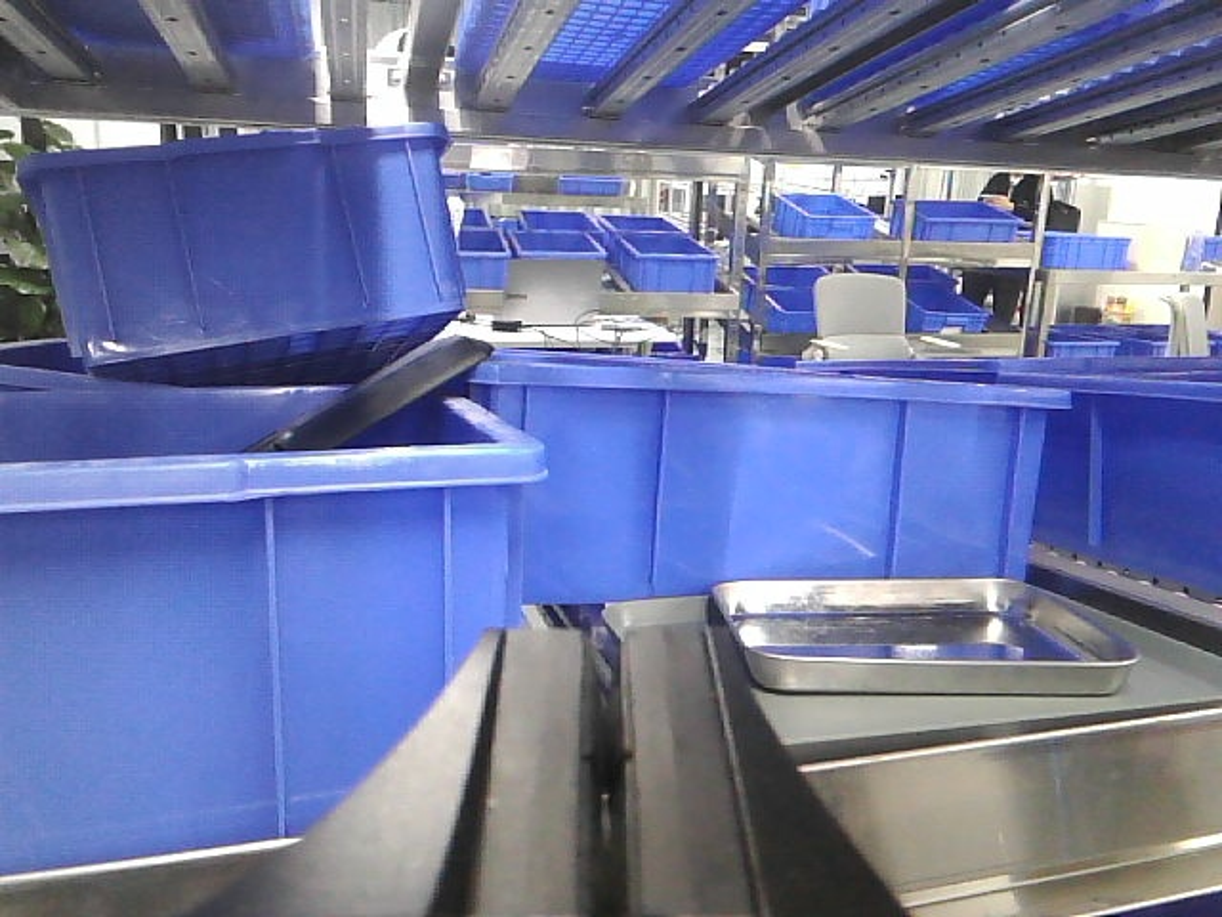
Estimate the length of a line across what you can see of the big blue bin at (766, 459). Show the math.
Actual span ≈ 15.4 cm
Opposite edges: (763, 578), (770, 370)
Apparent span = √((770 − 763)² + (578 − 370)²) = 208 px
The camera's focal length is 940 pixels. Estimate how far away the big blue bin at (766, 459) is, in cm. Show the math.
Distance from the camera = focal length × actual span ÷ apparent span = 940 × 15.4 ÷ 208 = 69.6 cm
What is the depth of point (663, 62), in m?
0.96
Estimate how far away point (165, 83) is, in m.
1.00
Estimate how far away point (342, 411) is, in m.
0.72
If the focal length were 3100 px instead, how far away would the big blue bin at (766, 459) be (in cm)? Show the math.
Distance from the camera = focal length × actual span ÷ apparent span = 3100 × 15.4 ÷ 208 = 229.5 cm
